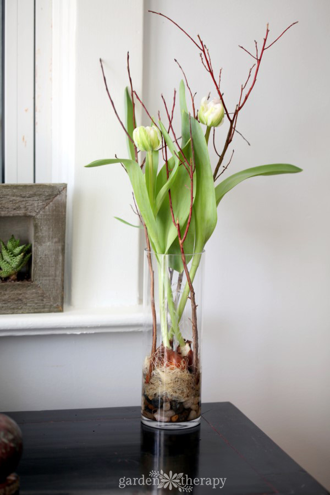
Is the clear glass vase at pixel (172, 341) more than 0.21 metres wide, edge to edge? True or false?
false
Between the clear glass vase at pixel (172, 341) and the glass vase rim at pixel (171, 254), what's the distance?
0.14 metres
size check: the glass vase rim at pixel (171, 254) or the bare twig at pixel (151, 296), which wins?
the bare twig
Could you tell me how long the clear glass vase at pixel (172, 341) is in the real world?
0.27 metres
